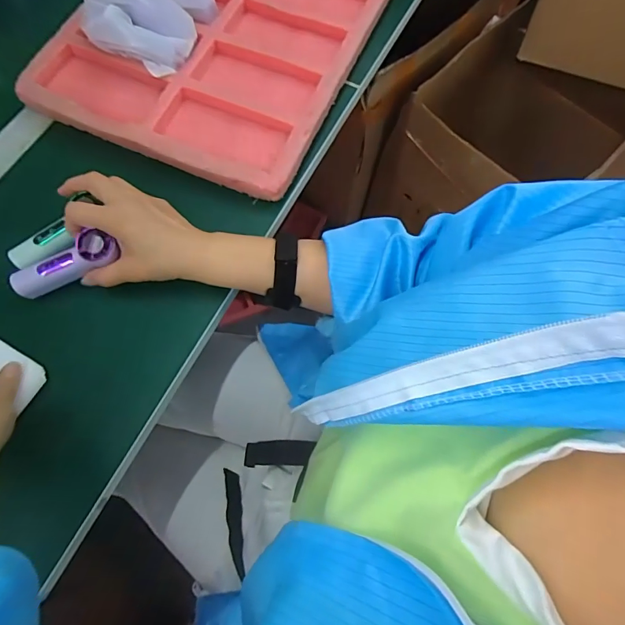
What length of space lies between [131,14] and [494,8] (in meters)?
0.815

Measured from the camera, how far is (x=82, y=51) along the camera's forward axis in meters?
0.481

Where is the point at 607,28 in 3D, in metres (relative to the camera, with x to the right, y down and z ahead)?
(0.543, -0.523, 0.756)

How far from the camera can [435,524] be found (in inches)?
7.73

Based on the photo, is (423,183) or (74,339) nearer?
(74,339)

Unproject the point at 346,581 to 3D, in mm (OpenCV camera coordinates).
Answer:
(17, 135, 205)

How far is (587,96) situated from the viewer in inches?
39.80

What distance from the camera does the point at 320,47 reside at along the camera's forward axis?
0.503m

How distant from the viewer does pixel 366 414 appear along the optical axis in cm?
23.0

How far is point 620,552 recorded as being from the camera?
0.144 m

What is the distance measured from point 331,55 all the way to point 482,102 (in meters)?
0.781

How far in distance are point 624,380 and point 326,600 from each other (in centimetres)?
16.8

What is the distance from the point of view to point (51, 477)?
0.350 metres

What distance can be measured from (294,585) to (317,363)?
0.921 ft

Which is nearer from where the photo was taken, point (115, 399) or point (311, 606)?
point (311, 606)

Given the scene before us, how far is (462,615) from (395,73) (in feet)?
2.834

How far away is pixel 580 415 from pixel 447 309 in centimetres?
10.9

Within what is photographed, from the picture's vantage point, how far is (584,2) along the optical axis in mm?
745

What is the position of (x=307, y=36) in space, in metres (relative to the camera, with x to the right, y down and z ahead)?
(-0.006, -0.348, 0.516)

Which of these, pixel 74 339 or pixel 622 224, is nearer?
pixel 622 224

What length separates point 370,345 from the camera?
28.6 centimetres

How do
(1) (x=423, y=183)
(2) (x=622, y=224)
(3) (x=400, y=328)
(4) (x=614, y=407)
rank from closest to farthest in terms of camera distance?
(4) (x=614, y=407)
(2) (x=622, y=224)
(3) (x=400, y=328)
(1) (x=423, y=183)

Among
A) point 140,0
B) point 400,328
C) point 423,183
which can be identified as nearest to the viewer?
point 400,328
